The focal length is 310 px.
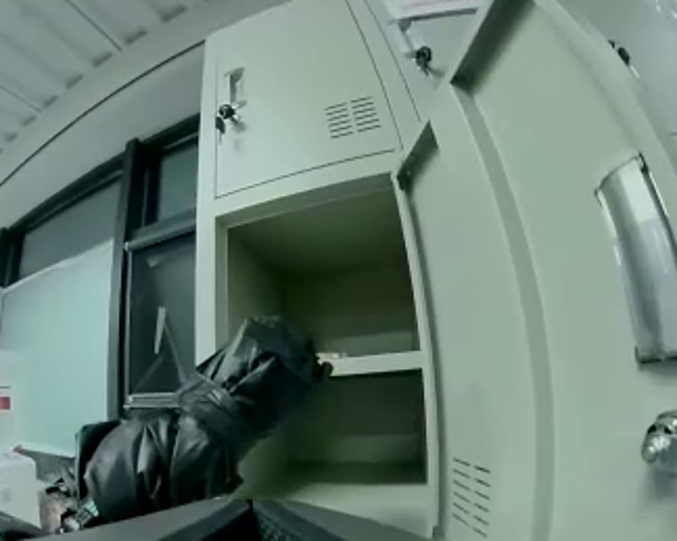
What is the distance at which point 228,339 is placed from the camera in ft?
1.246

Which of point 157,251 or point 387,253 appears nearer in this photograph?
point 387,253

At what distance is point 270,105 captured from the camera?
458 mm

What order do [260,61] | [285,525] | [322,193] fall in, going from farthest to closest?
[260,61] → [322,193] → [285,525]

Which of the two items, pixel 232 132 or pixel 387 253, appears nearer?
pixel 232 132

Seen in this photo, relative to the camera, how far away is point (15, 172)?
1394mm

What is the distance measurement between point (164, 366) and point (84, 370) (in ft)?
1.713

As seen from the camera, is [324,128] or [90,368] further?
[90,368]

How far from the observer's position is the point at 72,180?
5.335ft

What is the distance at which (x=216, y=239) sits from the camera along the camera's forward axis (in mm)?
405

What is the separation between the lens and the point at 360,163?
15.53 inches

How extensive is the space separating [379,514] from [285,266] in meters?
0.491

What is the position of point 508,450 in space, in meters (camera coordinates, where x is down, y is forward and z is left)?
(0.110, 0.186, -0.120)

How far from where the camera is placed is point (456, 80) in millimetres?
255

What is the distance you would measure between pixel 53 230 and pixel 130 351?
1381mm

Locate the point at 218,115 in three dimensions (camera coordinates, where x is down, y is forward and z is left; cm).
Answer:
(-23.8, 44.2, 16.5)

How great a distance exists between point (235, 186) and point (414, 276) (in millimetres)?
262

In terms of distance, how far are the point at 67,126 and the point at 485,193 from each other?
205.0cm

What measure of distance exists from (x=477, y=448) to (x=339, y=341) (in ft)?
1.627

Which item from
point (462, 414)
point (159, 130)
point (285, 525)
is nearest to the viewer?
point (285, 525)

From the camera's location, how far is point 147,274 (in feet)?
4.304

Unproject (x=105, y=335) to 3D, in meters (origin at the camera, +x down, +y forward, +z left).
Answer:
(0.272, 1.216, 1.104)

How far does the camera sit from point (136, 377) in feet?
3.677
